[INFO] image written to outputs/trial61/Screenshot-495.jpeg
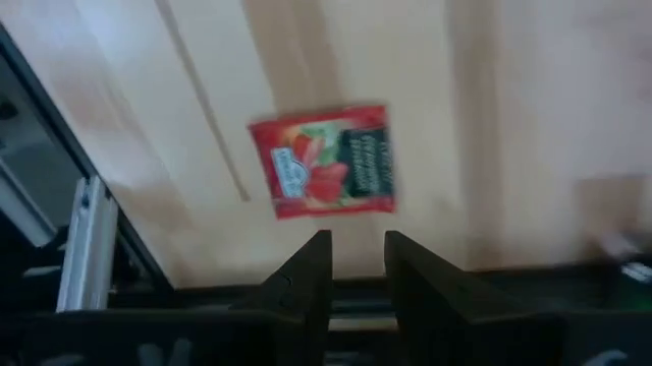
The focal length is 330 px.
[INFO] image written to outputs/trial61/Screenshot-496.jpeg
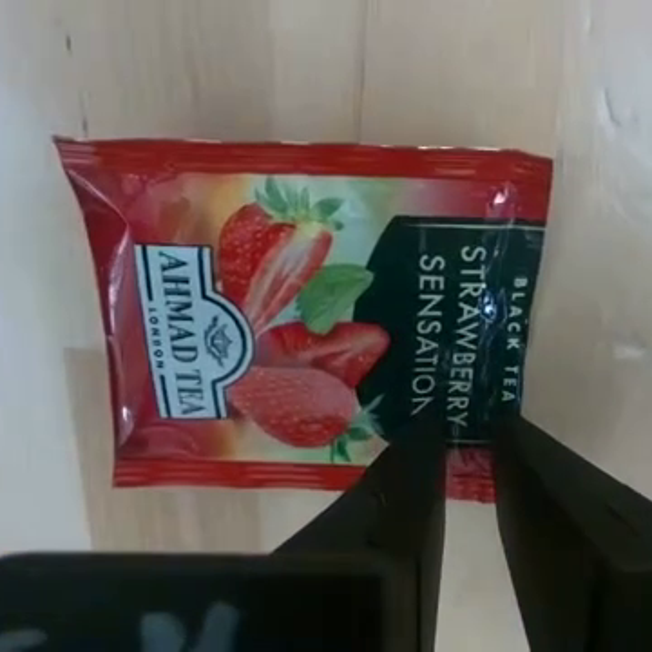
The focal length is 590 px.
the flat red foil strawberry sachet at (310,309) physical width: 6.5 centimetres.
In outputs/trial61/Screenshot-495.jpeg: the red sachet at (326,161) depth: 18.9 centimetres.
